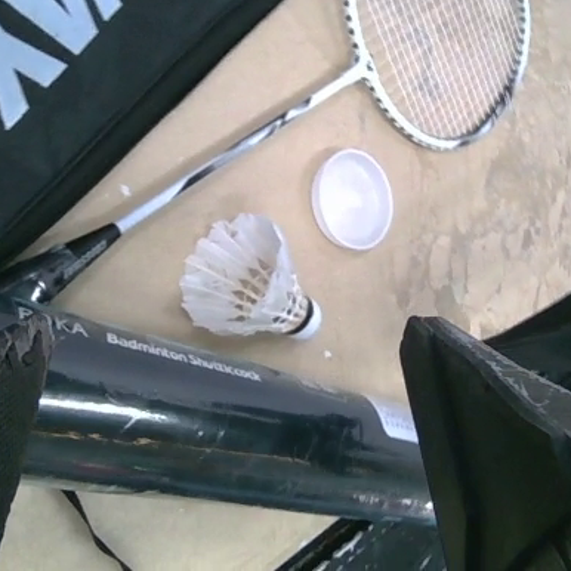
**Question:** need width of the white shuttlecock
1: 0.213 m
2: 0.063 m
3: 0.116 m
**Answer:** 2: 0.063 m

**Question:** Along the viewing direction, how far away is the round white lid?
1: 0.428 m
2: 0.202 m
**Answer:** 1: 0.428 m

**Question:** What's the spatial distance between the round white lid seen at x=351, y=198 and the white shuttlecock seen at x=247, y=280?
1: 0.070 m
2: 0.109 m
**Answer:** 2: 0.109 m

